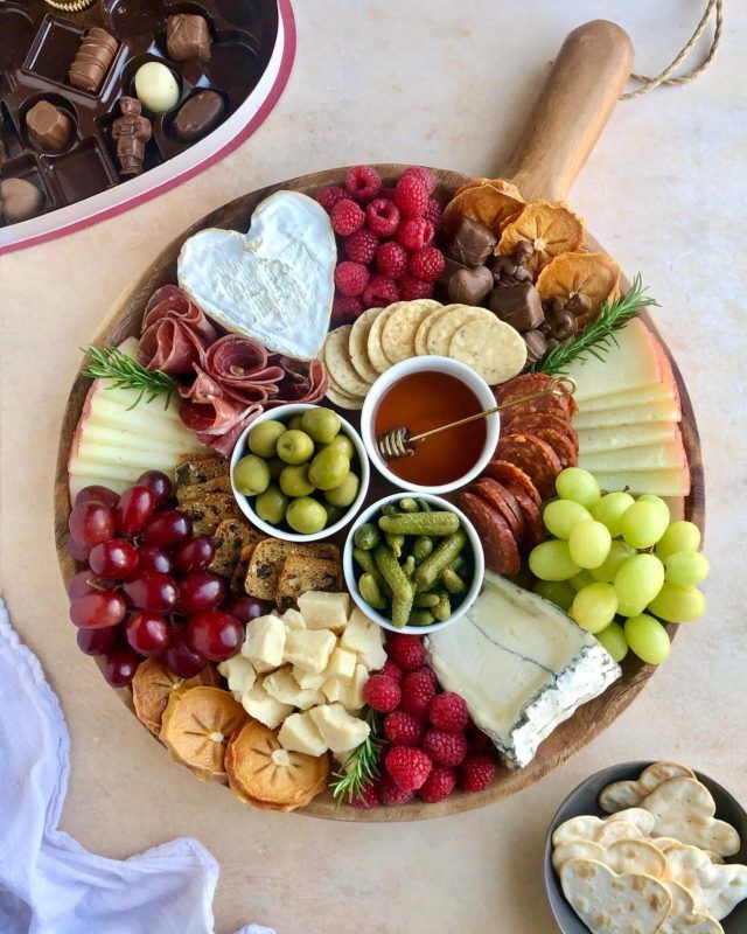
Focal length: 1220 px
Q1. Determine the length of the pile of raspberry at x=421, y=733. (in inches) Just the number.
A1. 3.9

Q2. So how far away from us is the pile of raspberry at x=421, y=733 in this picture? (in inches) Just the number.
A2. 28.2

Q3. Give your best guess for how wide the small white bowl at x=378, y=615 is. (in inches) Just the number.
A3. 3.2

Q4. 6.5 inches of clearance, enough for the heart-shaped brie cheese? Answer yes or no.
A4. Yes

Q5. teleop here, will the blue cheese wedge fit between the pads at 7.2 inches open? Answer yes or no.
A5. Yes

